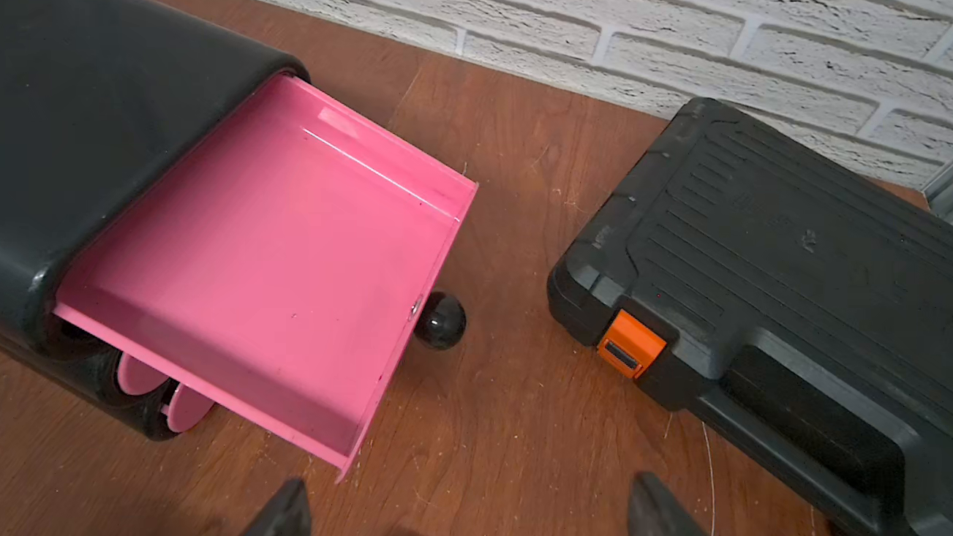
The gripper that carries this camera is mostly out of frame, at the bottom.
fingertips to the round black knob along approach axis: 15 centimeters.
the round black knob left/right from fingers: Left: 2 centimeters.
